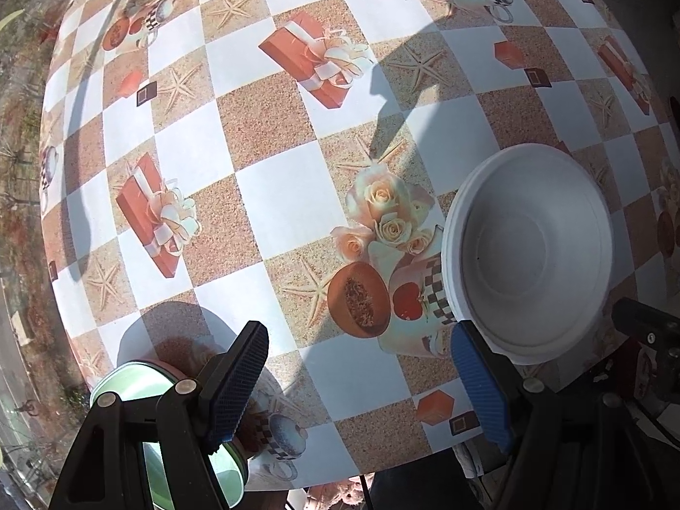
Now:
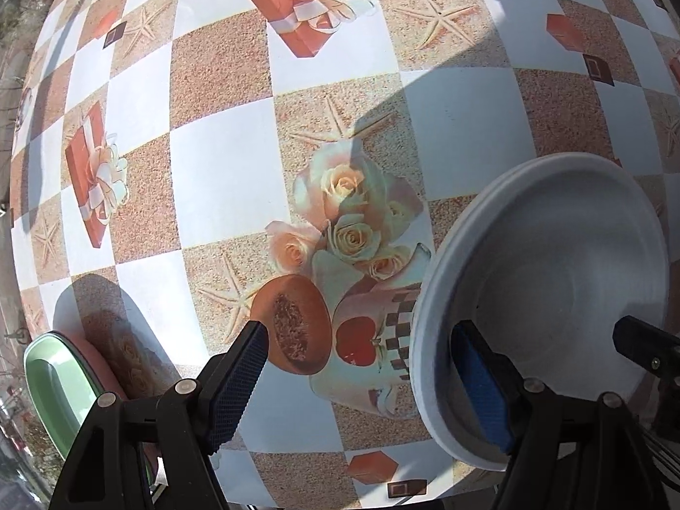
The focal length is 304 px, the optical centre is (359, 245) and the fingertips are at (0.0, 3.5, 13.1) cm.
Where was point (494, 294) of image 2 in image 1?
[488, 249]
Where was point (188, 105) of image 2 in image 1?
[248, 151]
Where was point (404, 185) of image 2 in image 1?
[420, 189]
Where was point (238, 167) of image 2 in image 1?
[301, 192]
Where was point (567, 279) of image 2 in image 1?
[537, 231]
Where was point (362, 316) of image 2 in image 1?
[408, 282]
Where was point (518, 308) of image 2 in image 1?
[511, 257]
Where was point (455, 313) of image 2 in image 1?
[465, 266]
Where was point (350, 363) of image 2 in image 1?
[405, 319]
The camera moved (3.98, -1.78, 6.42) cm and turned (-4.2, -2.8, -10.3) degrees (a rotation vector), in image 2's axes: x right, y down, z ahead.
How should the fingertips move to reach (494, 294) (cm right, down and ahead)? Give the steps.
Match in image 1: (488, 249)
Lens distortion: small
Without the rotation = (488, 249) rotated by (4.2, 2.8, 10.3) degrees = (505, 252)
Disparity in y = 252 - 294 = -42 px
Pixels from centre = 252 - 245 = 7 px
Depth = (focal length * move down - pixels from centre * move ahead) / disparity = (304 * (-1.78) - 7 * 6.42) / (-42) = (-541.12 - 44.94) / (-42) = -586.06 / (-42) = 14.0 cm
Right of the camera ≈ 6.8 cm
Down from the camera ≈ 2.4 cm
Offset = (right, down, depth) - fingertips = (6.8, 2.4, 14.0) - (0.0, 3.5, 13.1) = (6.8, -1.1, 0.9) cm
Between the fingers? no
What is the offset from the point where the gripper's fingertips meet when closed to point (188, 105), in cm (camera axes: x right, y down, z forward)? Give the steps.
Match in image 1: (248, 151)
Lens distortion: too large to triangulate
Estimated depth ≈ 14.0 cm
Right of the camera ≈ -9.7 cm
Down from the camera ≈ -8.0 cm
Offset = (right, down, depth) - fingertips = (-9.7, -8.0, 14.0) - (0.0, 3.5, 13.1) = (-9.7, -11.5, 0.9) cm
Between the fingers? no
